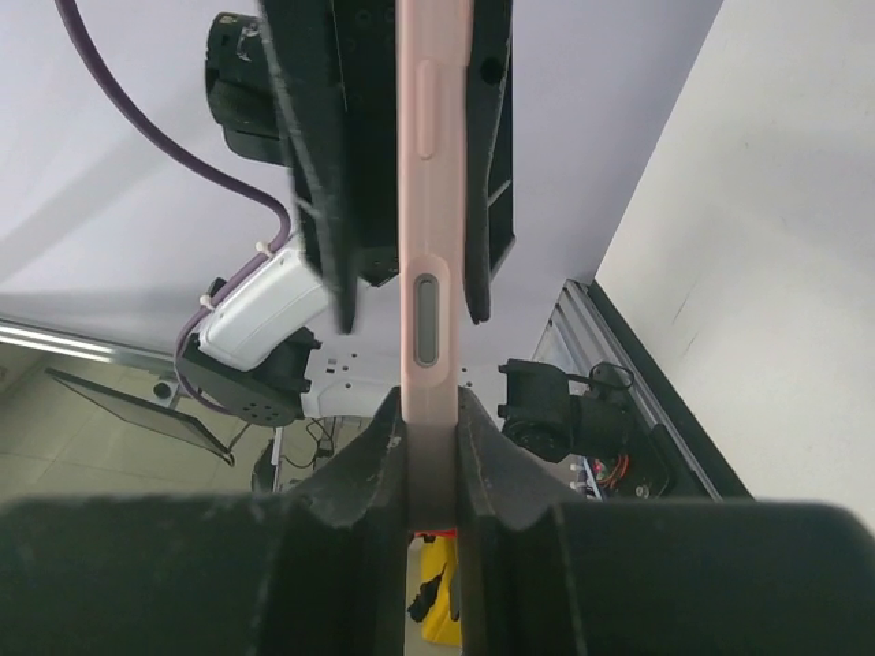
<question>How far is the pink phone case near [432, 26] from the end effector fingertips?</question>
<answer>The distance separating the pink phone case from the fingertips is 9.1 cm.</answer>
